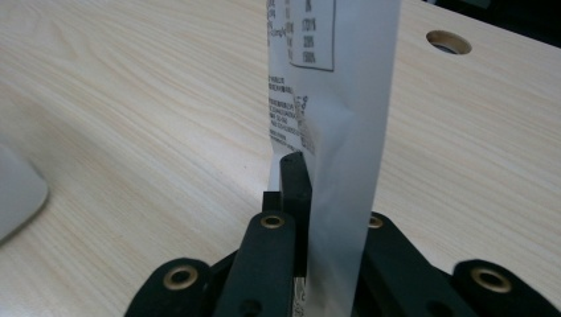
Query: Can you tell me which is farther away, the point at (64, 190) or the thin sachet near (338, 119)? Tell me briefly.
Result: The point at (64, 190) is further away.
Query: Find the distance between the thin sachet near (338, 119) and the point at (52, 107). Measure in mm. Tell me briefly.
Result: Roughly 234 mm.
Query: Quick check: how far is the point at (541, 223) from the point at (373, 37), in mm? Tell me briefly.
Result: 213 mm
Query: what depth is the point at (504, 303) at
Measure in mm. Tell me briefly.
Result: 52 mm or so.
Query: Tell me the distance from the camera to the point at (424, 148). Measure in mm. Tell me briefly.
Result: 213 mm, roughly.
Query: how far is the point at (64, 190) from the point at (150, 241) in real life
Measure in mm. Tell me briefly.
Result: roughly 64 mm
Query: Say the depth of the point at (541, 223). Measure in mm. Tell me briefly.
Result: 182 mm, roughly.
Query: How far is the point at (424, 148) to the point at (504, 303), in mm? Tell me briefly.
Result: Straight line: 178 mm.
